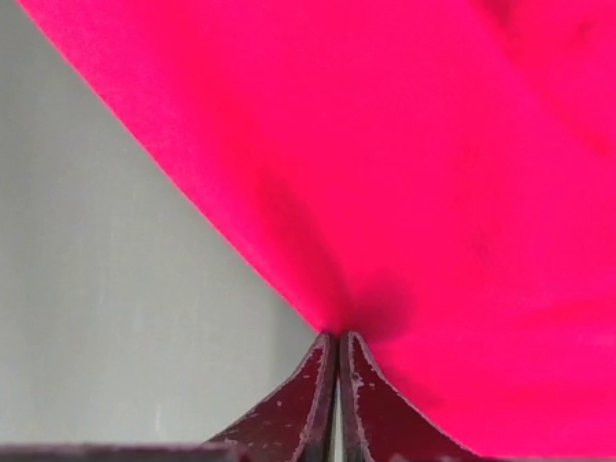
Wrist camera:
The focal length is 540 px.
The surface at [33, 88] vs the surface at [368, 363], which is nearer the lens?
The closer one is the surface at [368, 363].
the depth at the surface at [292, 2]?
Somewhere near 124 millimetres.
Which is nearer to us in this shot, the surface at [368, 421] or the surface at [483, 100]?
The surface at [368, 421] sits closer.
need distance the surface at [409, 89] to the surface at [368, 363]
Around 65 millimetres, point to point.
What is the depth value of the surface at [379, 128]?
About 134 millimetres from the camera.
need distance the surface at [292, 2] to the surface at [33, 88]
It comes to 68 millimetres.
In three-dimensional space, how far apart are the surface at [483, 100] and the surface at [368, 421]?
81 millimetres
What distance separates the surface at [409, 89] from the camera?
About 129 millimetres from the camera.
